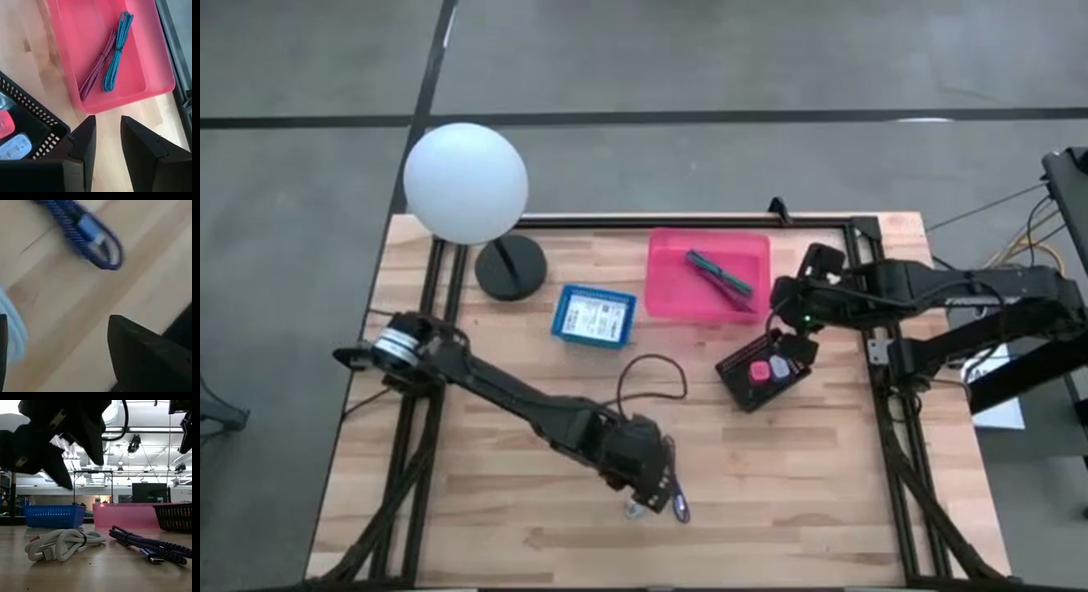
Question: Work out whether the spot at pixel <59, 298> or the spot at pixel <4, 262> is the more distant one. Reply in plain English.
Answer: The spot at pixel <59, 298> is deeper.

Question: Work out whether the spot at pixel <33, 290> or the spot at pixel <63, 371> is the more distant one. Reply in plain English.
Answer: The spot at pixel <63, 371> is deeper.

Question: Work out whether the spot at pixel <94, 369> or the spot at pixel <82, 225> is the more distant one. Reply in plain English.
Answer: The spot at pixel <94, 369> is deeper.

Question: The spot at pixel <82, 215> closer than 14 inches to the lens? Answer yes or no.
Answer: yes

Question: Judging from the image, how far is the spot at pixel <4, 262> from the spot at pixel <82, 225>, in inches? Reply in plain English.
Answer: ~2.0 inches

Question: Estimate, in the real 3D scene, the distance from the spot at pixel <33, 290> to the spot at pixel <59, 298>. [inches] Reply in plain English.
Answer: I get 0.8 inches.

